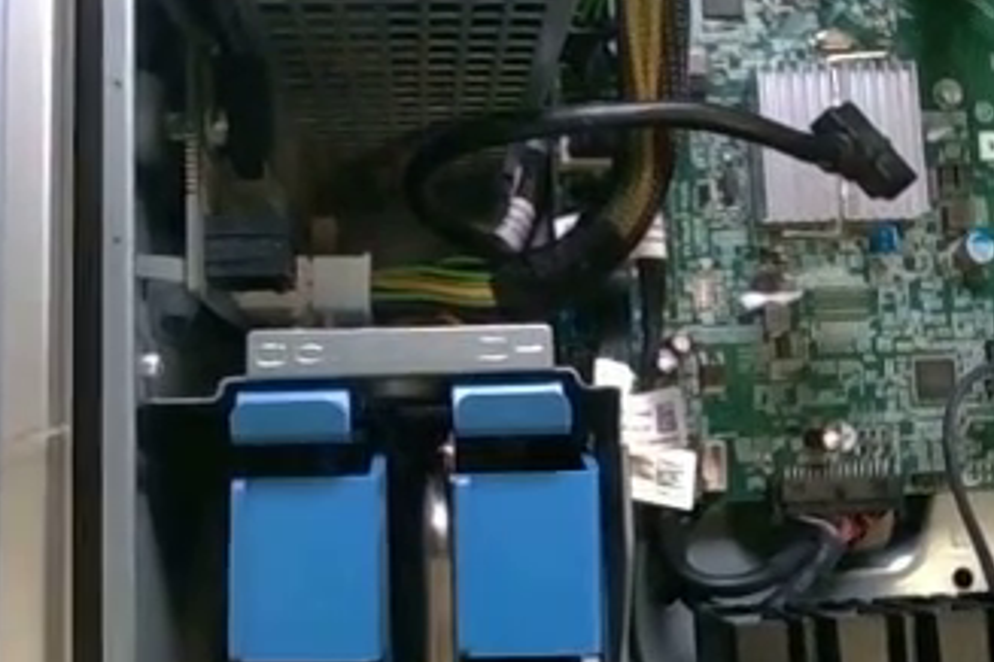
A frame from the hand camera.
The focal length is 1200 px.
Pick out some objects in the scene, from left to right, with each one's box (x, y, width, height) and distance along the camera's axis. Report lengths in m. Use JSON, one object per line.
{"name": "black power cable", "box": [404, 100, 511, 155], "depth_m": 0.257}
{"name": "black power cable", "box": [641, 516, 183, 85], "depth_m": 0.314}
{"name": "silver heatsink", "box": [757, 58, 173, 167], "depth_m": 0.323}

